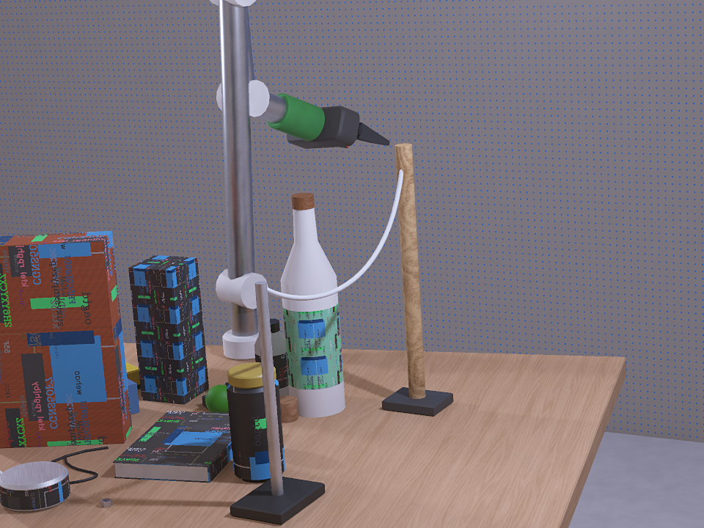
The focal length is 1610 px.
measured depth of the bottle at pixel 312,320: 215 cm
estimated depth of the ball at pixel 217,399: 219 cm
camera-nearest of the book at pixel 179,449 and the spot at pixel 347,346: the book at pixel 179,449
